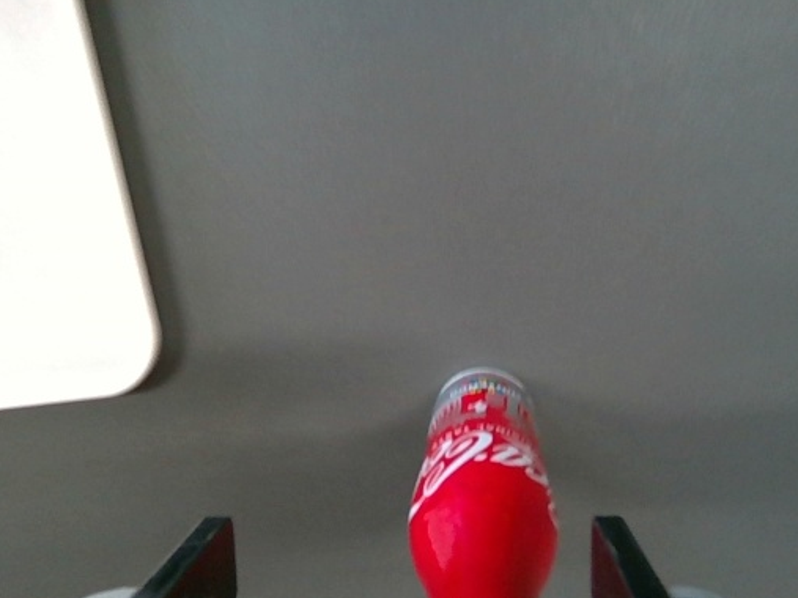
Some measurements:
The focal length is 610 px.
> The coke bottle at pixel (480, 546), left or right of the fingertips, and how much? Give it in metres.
right by 0.020
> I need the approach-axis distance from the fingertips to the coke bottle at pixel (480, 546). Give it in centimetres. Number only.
1.2
